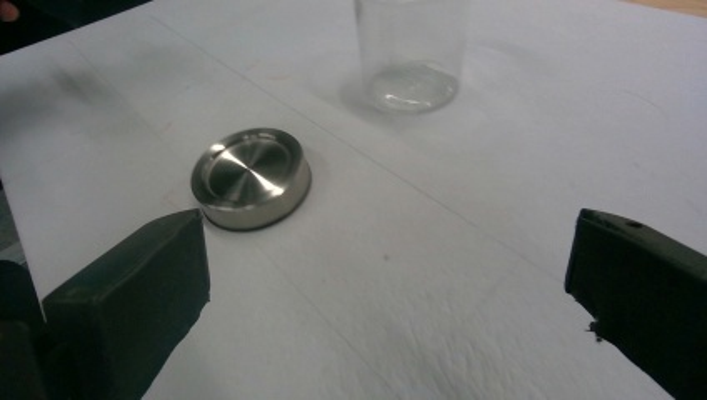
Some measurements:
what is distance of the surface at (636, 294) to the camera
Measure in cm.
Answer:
Around 7.1 centimetres.
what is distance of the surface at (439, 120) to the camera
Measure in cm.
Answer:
Around 26.1 centimetres.
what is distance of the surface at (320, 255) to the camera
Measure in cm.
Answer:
Around 19.9 centimetres.
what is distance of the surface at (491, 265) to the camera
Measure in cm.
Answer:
Around 18.2 centimetres.
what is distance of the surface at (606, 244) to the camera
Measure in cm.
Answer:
Around 7.6 centimetres.
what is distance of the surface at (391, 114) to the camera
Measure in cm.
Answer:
Around 27.3 centimetres.
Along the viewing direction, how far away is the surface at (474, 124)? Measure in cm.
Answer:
Around 25.3 centimetres.
